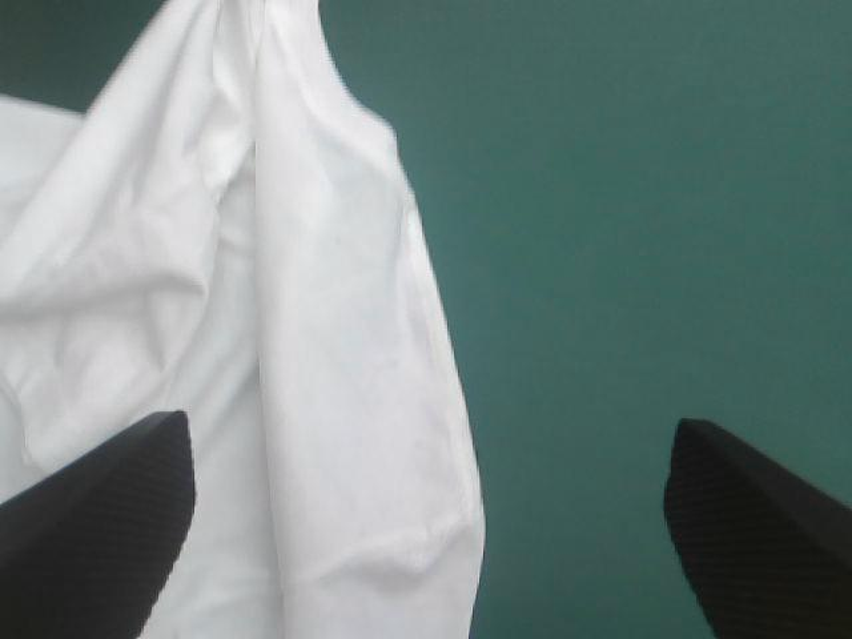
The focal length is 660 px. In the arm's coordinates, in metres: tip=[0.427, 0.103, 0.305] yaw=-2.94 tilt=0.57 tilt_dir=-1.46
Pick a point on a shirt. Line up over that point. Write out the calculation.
Shirt: at (333, 373)
Where the gripper would land: (398, 438)
Error right in the picture ≈ -0.033 m
Error up in the picture ≈ 0.031 m
Picture right, in the arm's axes = (cos(yaw), sin(yaw)) = (cos(-2.94), sin(-2.94)) = (-0.980, -0.200)
Picture up, in the arm's axes = (-sin(yaw), cos(yaw)) = (0.200, -0.980)
Move = error right × picture right + error up × picture up = -0.033 × (-0.980, -0.200) + 0.031 × (0.200, -0.980) = (0.039, -0.024) m
New position = tip + move = (0.427, 0.103) + (0.039, -0.024) = (0.466, 0.079) m
Length of the move = √(0.039² + (-0.024)²) = 0.046 m
Already lined up (within 0.02 m)? 0.046 ≥ 0.02, so no
